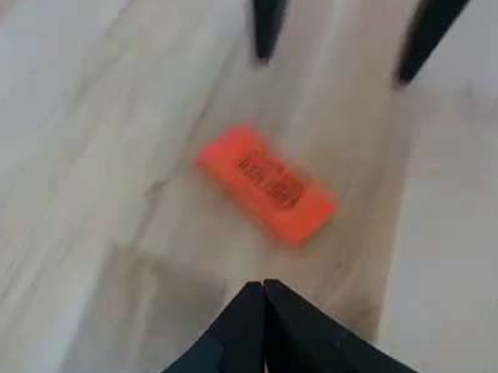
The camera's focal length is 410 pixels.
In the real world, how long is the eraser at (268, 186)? Roughly 4.8 cm.
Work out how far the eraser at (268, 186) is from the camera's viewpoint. Roughly 13.4 cm.
